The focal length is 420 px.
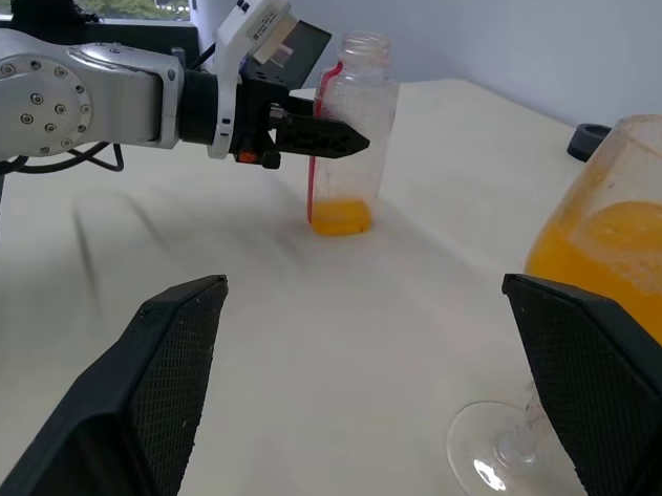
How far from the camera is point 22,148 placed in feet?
0.772

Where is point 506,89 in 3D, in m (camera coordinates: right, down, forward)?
(0.330, -0.299, 0.778)

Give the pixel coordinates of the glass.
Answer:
(607,249)

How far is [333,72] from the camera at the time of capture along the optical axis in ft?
0.960

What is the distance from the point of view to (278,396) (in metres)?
0.232

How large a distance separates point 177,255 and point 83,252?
72 mm

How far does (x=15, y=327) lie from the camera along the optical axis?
0.827 ft

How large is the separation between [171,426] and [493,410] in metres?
0.219

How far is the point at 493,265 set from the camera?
0.354 m

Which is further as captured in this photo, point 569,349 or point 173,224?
point 173,224

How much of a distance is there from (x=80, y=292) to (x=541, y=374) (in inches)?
11.52

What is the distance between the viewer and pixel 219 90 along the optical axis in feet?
0.889

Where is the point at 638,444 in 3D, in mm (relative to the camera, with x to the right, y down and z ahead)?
(46, 29, 61)

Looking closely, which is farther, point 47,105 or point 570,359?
point 47,105

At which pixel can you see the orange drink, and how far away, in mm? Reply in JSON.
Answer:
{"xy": [340, 218], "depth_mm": 368}

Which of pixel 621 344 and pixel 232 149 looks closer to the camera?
pixel 621 344

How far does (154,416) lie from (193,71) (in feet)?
0.877

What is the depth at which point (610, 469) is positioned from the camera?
67 mm

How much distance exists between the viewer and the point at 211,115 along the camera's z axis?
0.915 ft
